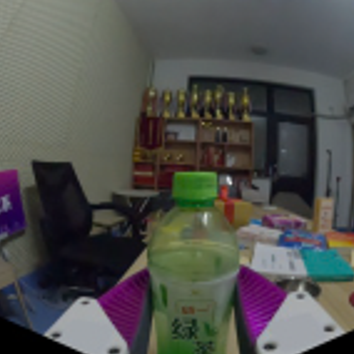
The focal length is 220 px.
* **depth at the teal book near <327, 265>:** 385 mm
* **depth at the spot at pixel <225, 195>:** 859 mm
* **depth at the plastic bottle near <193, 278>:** 98 mm
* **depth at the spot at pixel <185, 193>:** 114 mm
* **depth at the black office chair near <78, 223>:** 1326 mm
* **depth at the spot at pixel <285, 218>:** 815 mm
